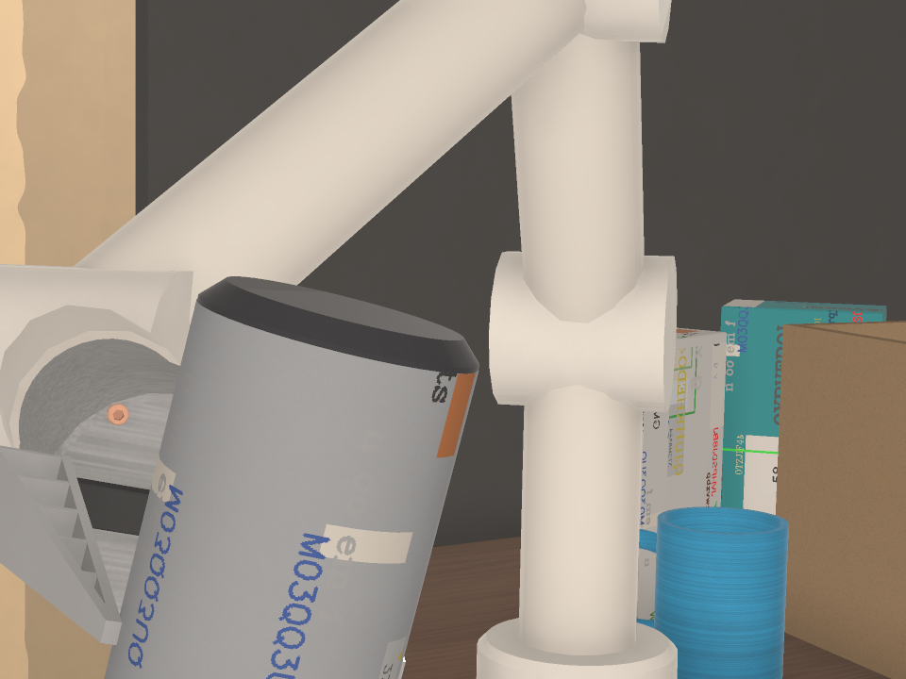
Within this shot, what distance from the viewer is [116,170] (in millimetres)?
3285

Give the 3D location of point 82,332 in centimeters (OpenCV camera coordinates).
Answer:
(-10.7, -0.2, 48.8)

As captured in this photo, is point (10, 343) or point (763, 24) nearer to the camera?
point (10, 343)

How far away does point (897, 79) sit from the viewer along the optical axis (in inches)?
51.48

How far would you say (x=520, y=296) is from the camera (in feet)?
2.458

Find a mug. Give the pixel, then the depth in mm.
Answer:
(721, 590), 819 mm

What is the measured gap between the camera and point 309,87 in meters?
0.599

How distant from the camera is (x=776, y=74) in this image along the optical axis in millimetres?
1241

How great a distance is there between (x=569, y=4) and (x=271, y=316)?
1.257ft

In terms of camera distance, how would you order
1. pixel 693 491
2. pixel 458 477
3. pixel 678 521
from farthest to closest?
pixel 458 477, pixel 693 491, pixel 678 521

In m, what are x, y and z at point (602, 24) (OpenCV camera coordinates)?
(0.058, -0.123, 0.657)

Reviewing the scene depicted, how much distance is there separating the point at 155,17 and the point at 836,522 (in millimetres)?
479

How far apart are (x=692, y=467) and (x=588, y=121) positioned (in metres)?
0.340

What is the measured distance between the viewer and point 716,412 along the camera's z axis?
3.251ft

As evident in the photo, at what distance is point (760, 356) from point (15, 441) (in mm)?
688

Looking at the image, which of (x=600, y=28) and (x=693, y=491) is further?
(x=693, y=491)

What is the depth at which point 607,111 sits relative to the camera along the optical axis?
687mm

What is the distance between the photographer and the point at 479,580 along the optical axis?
1037 mm
